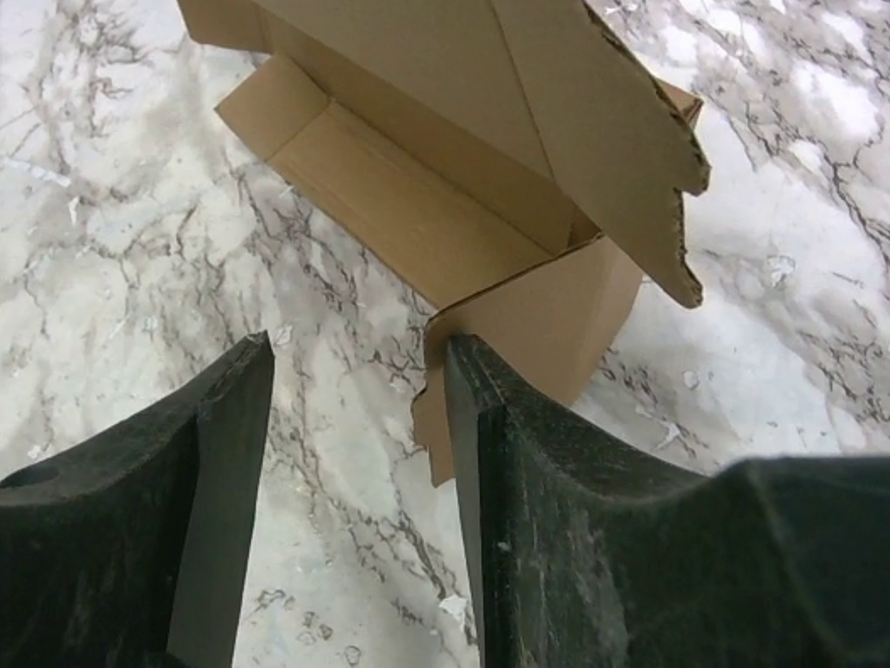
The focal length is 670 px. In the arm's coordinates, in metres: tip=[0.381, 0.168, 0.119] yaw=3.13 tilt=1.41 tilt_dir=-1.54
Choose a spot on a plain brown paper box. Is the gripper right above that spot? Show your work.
Plain brown paper box: pixel (443, 95)
Where the gripper would land: (445, 458)
Offset right in the picture ≈ 0.024 m
Offset up in the picture ≈ 0.058 m
Picture right, in the arm's axes = (cos(yaw), sin(yaw)) = (cos(3.13), sin(3.13)) = (-1.000, 0.012)
Picture up, in the arm's axes = (-sin(yaw), cos(yaw)) = (-0.012, -1.000)
Move = offset right × picture right + offset up × picture up = 0.024 × (-1.000, 0.012) + 0.058 × (-0.012, -1.000) = (-0.025, -0.058) m
Target = tip + move = (0.381, 0.168) + (-0.025, -0.058) = (0.356, 0.110) m
Distance to move = √((-0.025)² + (-0.058)²) = 0.063 m
Lined up (within 0.02 m)? 0.063 ≥ 0.02, so no
